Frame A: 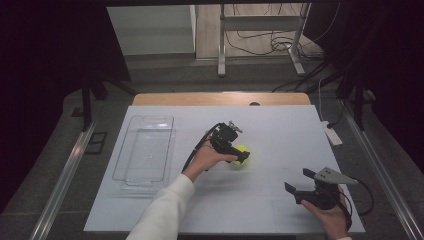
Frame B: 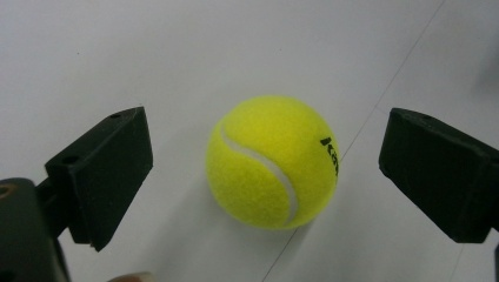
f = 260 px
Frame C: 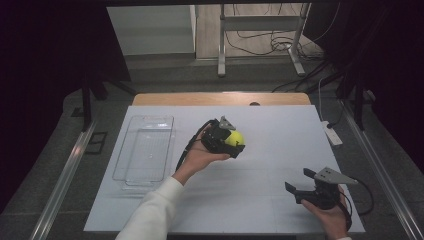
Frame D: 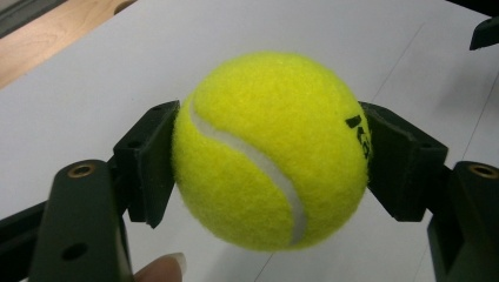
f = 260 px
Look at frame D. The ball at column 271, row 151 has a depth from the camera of 7.2 cm.
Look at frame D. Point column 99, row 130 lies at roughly 22.9 cm from the camera.
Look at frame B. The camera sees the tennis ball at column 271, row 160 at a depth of 9.8 cm.
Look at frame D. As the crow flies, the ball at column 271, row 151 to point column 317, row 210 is 2.4 cm.
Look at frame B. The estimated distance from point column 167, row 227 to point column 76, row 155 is 9.2 cm.
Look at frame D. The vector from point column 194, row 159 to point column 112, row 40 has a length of 26.9 cm.
